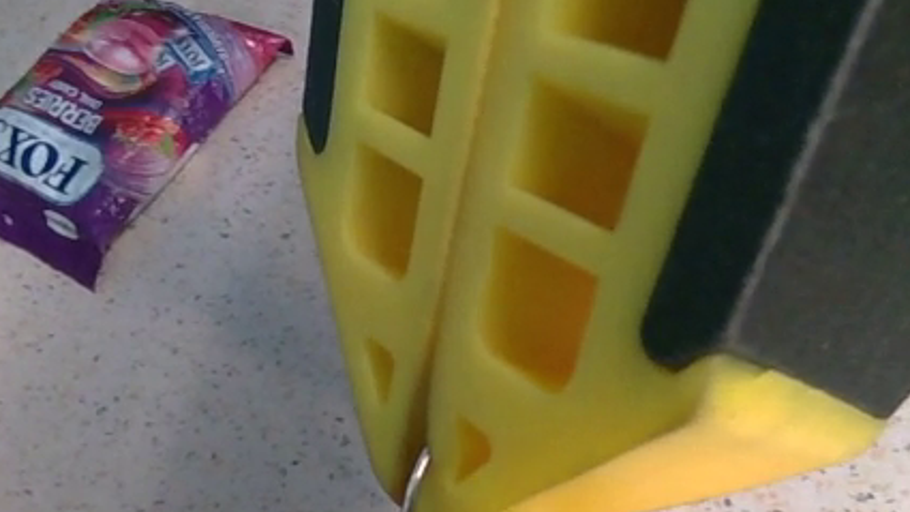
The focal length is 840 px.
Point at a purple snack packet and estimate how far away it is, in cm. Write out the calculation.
Location: (112, 121)
Opposite edges: (4, 239), (198, 11)
Apparent size = sqrt((198 - 4)**2 + (239 - 11)**2) = 299 px
Actual size ~ 15.4 cm
Distance = focal length * actual size / apparent size = 840 * 15.4 / 299 = 43.3 cm
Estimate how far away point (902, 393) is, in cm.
6.9
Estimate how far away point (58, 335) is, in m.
0.386
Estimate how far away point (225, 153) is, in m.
0.418
